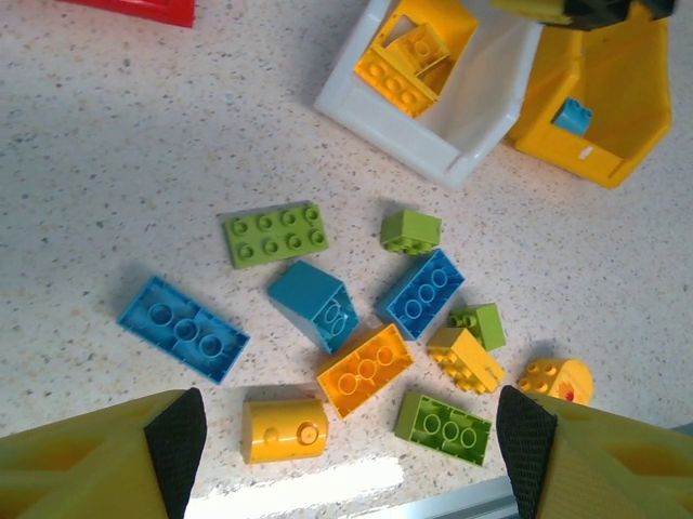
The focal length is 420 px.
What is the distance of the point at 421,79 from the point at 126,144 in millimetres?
222

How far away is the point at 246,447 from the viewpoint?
0.779 ft

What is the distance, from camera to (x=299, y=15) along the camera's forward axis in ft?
1.044

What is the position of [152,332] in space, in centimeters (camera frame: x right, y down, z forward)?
(-10.4, 4.0, 22.5)

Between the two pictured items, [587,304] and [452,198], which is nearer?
[452,198]

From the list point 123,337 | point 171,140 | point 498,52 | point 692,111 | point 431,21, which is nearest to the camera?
point 123,337

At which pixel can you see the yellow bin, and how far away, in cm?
(618,97), 40.0 cm

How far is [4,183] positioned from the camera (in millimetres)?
225

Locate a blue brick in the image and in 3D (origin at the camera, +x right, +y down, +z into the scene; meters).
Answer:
[572, 116], at (0.206, -0.130, 0.381)

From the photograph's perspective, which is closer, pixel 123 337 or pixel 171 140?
pixel 123 337

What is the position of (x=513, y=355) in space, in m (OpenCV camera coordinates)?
(0.138, 0.080, 0.347)

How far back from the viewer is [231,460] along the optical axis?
0.248 meters

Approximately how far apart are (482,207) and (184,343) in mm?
258

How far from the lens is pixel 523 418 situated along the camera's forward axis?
81 mm

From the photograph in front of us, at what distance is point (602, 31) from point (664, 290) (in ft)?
0.907

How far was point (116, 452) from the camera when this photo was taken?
6.3 cm

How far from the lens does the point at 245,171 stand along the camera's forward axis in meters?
0.281

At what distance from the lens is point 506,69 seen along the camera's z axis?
0.306m

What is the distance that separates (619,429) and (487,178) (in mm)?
323
